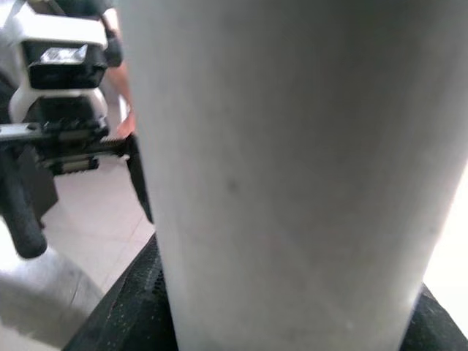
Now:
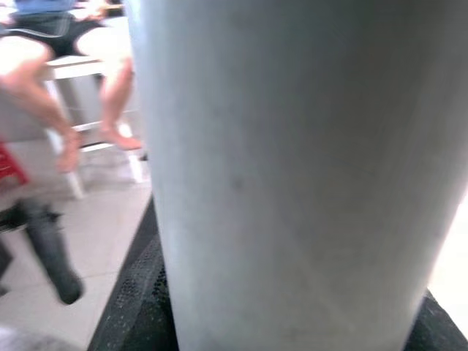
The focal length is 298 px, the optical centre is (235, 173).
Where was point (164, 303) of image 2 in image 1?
on the gripper
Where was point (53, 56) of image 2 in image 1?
hidden
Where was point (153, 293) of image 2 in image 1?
on the gripper
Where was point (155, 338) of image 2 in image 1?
on the gripper
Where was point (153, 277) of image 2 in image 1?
on the gripper
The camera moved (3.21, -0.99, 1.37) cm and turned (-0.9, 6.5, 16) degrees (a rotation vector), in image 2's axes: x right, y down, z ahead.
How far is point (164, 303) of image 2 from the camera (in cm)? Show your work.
Same point in image 1: it moves with the camera, so can't triangulate
Estimated depth ~ 6.2 cm
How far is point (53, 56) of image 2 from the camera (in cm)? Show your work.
Same point in image 1: hidden, so can't triangulate
Estimated depth ~ 97.7 cm
